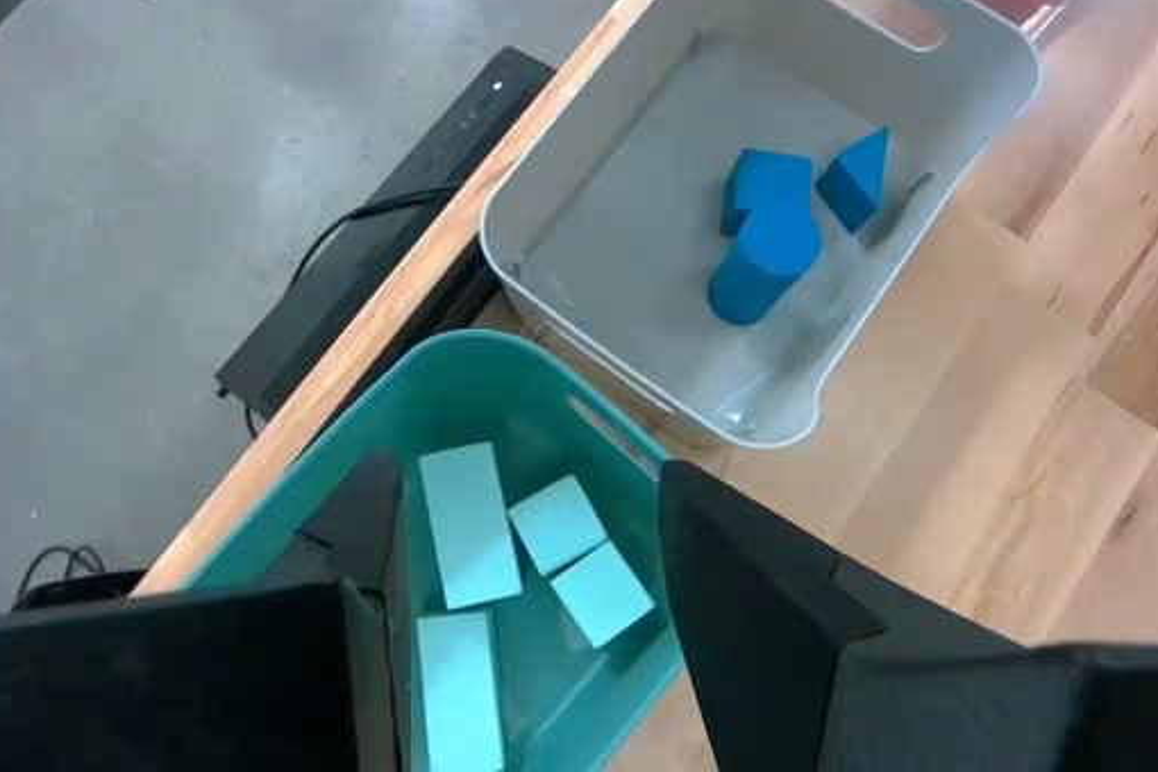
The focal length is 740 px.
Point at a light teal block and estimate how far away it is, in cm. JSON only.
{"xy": [466, 521], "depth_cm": 28.4}
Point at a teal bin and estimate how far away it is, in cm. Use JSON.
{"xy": [477, 389], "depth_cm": 29.1}
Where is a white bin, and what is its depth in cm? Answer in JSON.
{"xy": [750, 66], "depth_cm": 35.1}
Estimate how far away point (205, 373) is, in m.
1.20
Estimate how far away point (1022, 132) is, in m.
0.35
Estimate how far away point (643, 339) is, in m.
0.33
